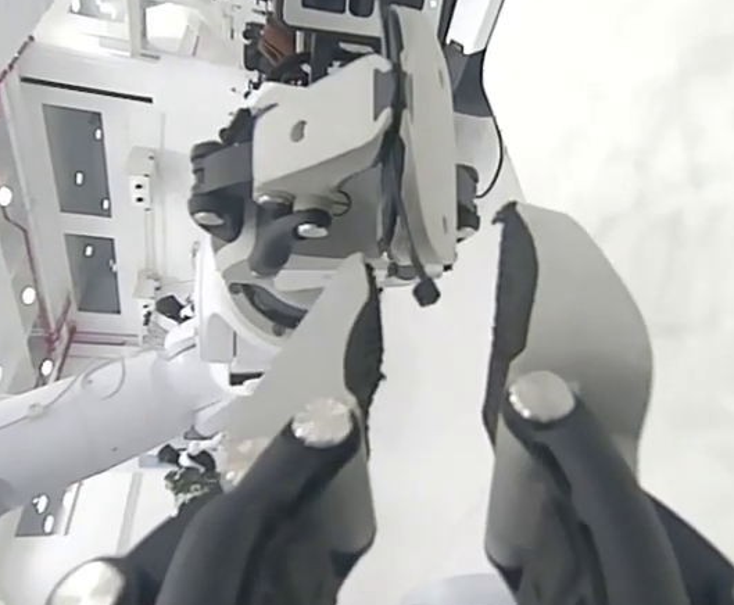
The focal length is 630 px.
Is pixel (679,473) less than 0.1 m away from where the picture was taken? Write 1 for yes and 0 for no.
0
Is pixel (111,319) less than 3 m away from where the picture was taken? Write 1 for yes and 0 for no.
0
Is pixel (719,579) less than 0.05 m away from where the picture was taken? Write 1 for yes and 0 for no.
0
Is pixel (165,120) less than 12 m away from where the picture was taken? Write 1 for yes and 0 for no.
1
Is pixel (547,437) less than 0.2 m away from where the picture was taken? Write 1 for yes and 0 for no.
1
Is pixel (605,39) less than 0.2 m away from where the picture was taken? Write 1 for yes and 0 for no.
0
